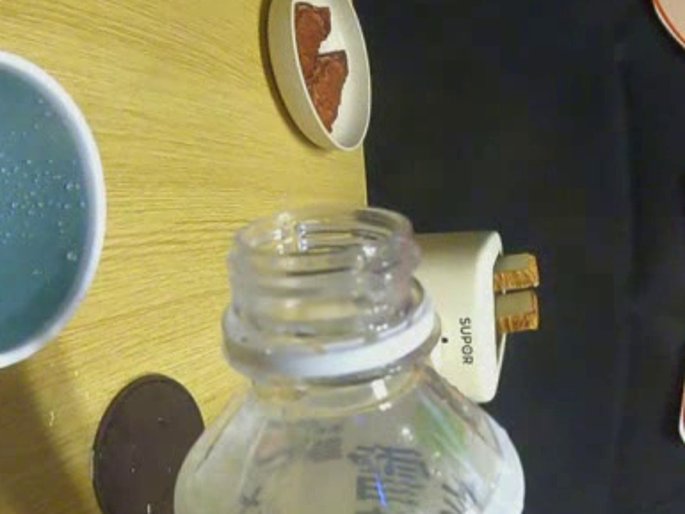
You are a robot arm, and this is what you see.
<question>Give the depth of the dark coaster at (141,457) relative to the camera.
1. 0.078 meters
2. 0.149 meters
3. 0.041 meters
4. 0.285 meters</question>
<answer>4</answer>
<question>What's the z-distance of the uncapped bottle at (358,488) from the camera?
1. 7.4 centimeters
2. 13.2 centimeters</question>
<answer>1</answer>
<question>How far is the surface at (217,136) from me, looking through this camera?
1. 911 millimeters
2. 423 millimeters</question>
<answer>2</answer>
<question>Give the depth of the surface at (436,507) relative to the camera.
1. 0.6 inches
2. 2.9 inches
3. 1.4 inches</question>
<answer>2</answer>
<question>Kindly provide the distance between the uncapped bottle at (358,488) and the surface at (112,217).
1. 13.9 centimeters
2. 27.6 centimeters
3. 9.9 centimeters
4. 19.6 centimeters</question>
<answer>2</answer>
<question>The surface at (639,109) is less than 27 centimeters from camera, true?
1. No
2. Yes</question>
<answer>1</answer>
